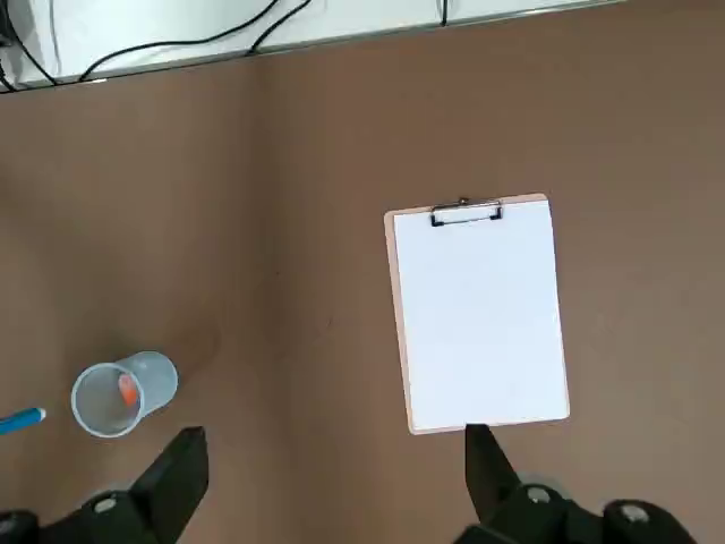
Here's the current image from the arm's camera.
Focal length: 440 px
(1) What's the distance from my viewpoint to the white clipboard at <482, 323>, in centimeters?
Solution: 60.1cm.
(2) Depth to the spot at <602, 382>, please. (in centimeters)
Solution: 59.7cm.
(3) Distance of the white clipboard at <482, 323> relative to the spot at <627, 205>, in centimeters?
Solution: 25.4cm.
(4) Estimate the camera's range to the spot at <11, 206>. (in centimeters)
Solution: 62.2cm.
(5) How far does the spot at <315, 355> lie from the point of view of this shot, in centimeters?
Solution: 61.0cm.
(6) distance camera the spot at <389, 355>
(in centimeters)
Solution: 60.6cm.
(7) From this vantage point, how far off is the spot at <627, 205>, in centimeters?
Solution: 59.2cm.
